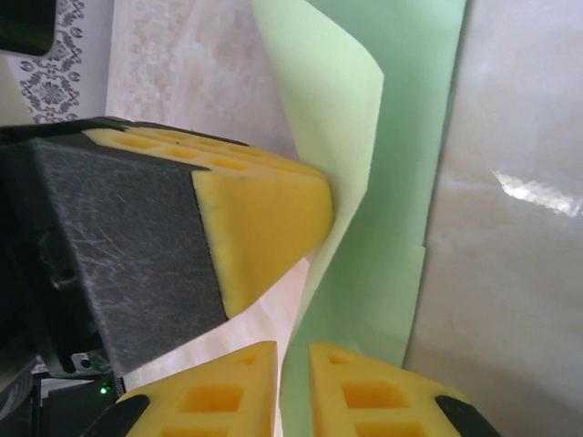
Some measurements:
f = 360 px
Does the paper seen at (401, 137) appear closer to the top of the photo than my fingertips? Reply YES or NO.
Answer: YES
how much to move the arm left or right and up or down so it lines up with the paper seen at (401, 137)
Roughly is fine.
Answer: Right by 3 cm, then up by 5 cm
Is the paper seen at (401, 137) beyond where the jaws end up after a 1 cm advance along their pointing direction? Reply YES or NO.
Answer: YES
